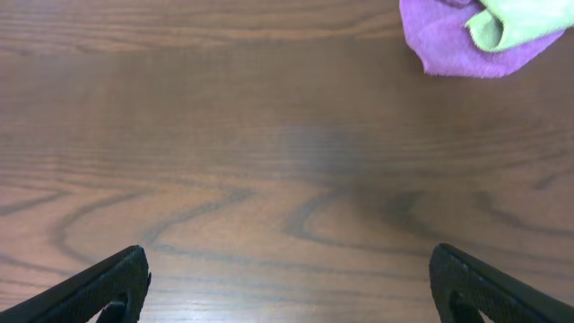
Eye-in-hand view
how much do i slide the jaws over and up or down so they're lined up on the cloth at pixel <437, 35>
right 0.16 m, then up 0.06 m
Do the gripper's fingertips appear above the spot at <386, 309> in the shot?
yes
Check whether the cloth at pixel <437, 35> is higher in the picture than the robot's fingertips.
yes
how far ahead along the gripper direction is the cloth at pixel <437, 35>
0.26 m
